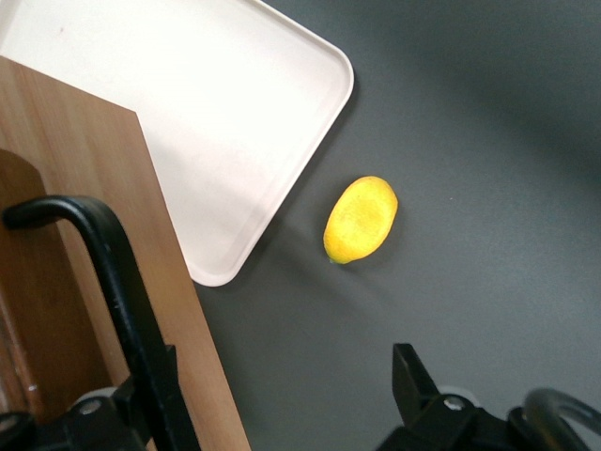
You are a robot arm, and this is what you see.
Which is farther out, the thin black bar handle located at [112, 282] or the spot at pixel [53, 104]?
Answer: the spot at pixel [53, 104]
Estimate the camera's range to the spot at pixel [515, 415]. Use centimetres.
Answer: around 9.1 centimetres
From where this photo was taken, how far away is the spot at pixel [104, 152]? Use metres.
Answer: around 0.187 metres
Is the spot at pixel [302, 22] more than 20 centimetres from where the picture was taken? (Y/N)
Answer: Y
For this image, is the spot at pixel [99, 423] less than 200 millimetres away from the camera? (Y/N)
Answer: Y
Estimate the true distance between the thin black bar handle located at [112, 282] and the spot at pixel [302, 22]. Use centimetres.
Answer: around 32.1 centimetres
